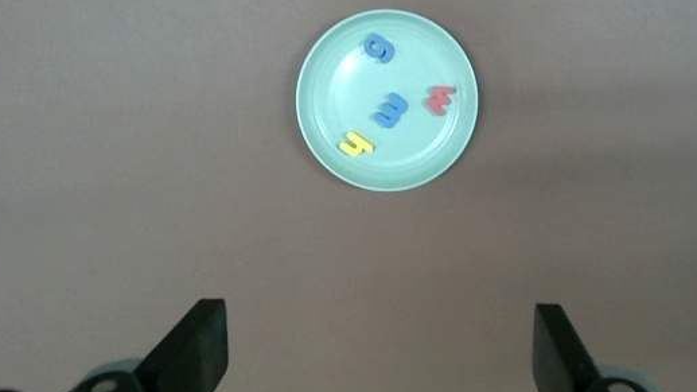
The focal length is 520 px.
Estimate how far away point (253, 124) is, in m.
0.593
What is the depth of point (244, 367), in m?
0.638
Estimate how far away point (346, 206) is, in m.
0.615
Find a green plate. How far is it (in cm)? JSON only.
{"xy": [388, 93], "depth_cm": 59.3}
